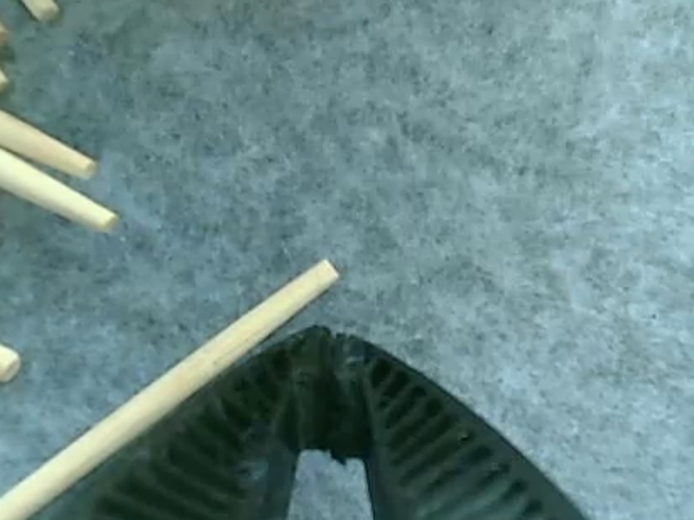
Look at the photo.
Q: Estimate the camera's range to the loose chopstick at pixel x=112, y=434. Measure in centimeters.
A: 13.5
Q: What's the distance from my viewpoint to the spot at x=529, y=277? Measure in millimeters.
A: 142
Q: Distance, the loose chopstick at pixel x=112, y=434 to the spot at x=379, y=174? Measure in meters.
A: 0.066
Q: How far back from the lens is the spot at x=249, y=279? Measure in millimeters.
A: 142
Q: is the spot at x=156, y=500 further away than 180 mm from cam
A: No.
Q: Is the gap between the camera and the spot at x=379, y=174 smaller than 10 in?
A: Yes.
